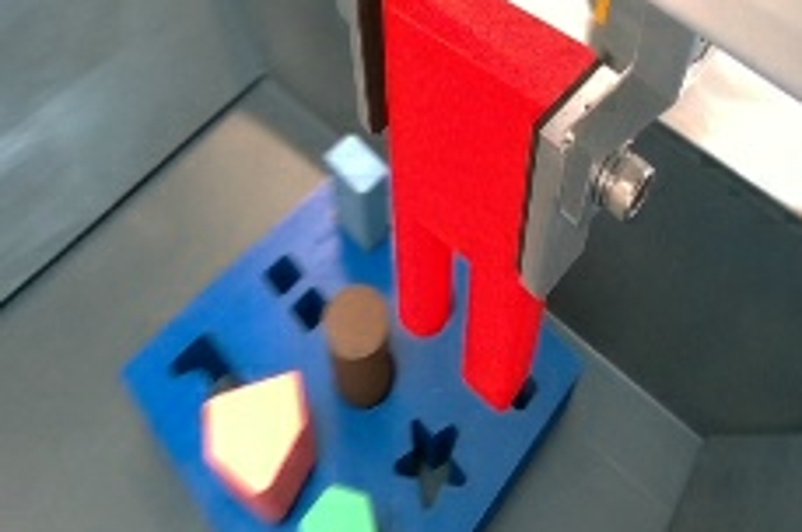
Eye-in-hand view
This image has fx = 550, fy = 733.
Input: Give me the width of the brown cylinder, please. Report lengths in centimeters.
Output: 3.3 cm
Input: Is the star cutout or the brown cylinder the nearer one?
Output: the brown cylinder
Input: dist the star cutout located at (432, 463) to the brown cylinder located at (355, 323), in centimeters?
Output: 10.4 cm
